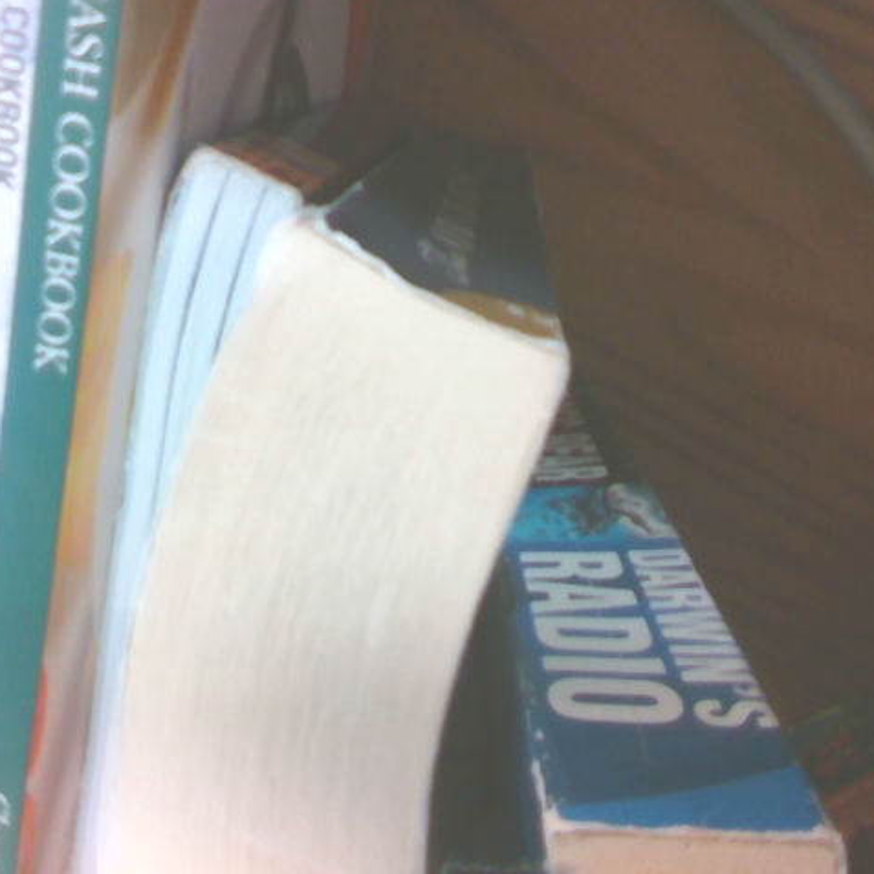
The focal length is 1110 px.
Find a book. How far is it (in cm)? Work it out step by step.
Pixel: (361, 442)
Edges: (164, 487), (503, 533)
Span in pixels = √((503 - 164)² + (533 - 487)²) = 342 px
Actual span ≈ 3.6 cm
Distance = focal length × actual span / span in pixels = 1110 × 3.6 / 342 = 11.7 cm
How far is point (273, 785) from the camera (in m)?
0.123
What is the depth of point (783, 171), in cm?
38.6
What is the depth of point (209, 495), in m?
0.119
